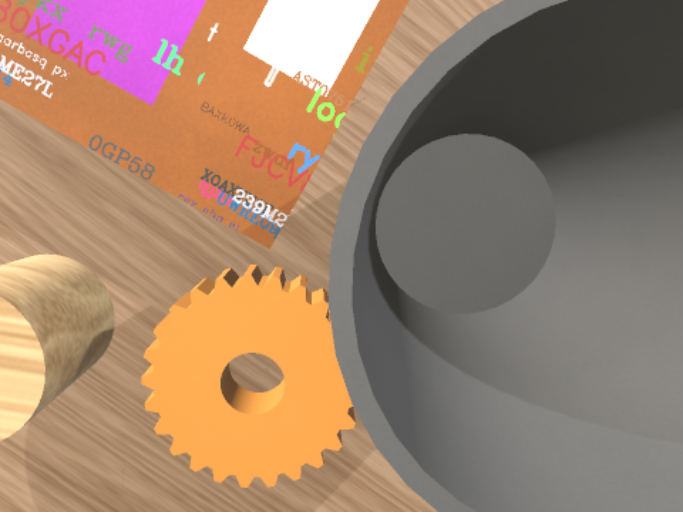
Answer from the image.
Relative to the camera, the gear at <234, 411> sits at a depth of 15.3 centimetres.
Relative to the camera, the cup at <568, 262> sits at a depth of 15.3 centimetres.
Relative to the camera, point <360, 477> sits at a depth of 17.4 centimetres.
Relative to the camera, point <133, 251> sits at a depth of 16.1 centimetres.
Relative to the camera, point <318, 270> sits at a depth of 16.4 centimetres.
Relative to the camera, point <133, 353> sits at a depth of 16.5 centimetres.
